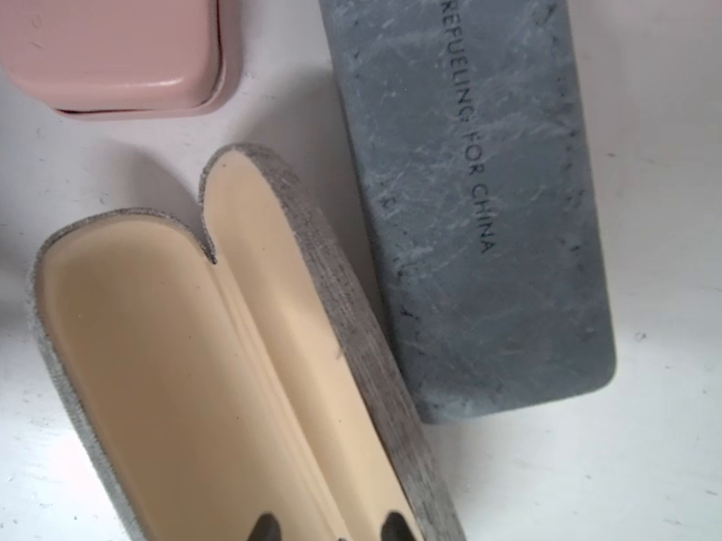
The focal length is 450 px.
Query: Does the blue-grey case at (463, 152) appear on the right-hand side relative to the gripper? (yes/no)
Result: yes
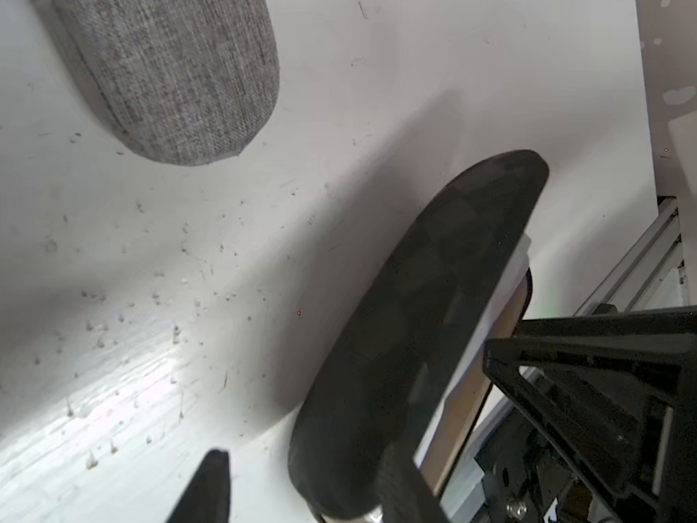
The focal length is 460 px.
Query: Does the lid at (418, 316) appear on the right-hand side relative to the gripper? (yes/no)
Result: yes
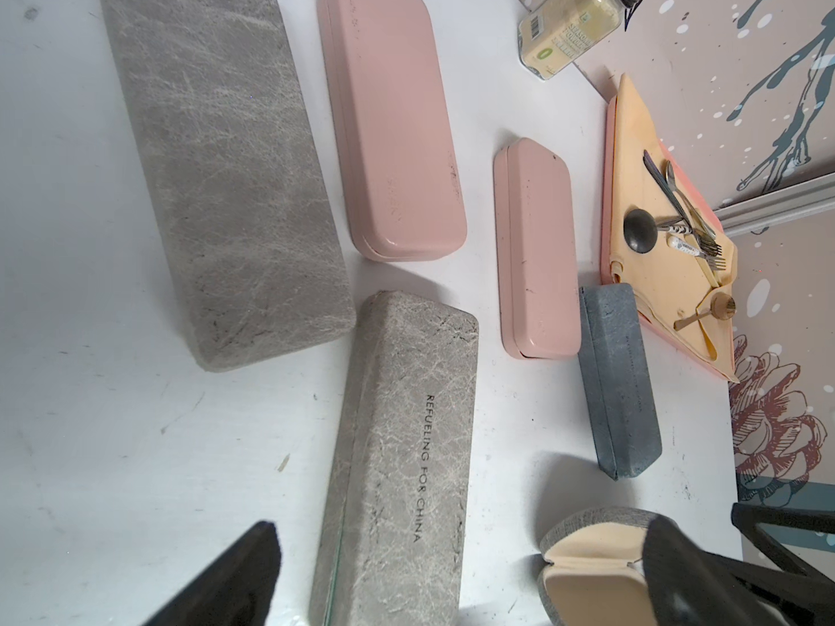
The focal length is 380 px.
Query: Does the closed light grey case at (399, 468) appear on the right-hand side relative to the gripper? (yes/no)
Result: no
